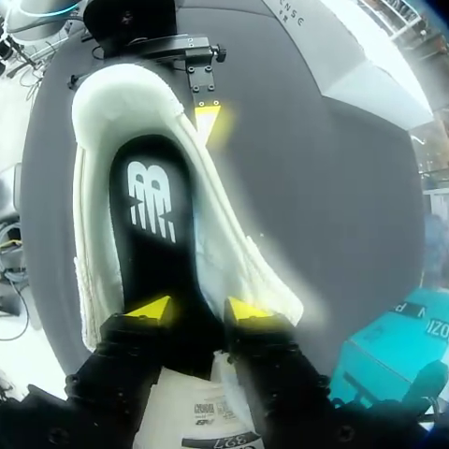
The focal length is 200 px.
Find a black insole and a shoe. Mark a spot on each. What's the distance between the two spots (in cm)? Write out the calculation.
Black insole: pixel (152, 189), depth ≈ 13.1 cm
Shoe: pixel (158, 233), depth ≈ 13.4 cm
Difference in the image plane ≈ 3.0 cm
Depth difference = 13.4 - 13.1 = 0.3 cm
Straight-line distance = √(difference in the image plane² + depth difference²) = √(3.0² + 0.3²) = 3.0 cm
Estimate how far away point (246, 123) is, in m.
0.177
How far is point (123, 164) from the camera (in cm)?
12.6
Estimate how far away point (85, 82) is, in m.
0.056
